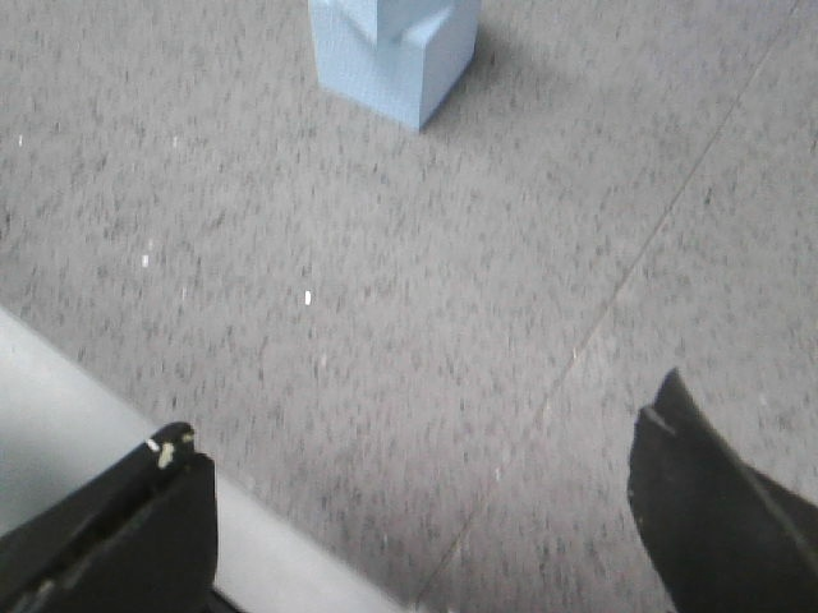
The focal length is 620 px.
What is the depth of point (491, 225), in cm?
28.7
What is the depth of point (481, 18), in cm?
34.7
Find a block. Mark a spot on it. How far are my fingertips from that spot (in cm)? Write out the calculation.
Where the fingertips would meet: pixel (417, 463), depth ≈ 11.7 cm
Block: pixel (401, 75), depth ≈ 28.4 cm
Ahead = object depth - fingertip depth = 28.4 - 11.7 = 16.7 cm
Right of the fingertips ≈ -0.6 cm
Down from the fingertips ≈ -13.0 cm
Straight-line distance = √(ahead² + right² + down²) = √(16.7² + (-0.6)² + (-13.0)²) = 21.2 cm
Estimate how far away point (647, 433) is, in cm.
10.8
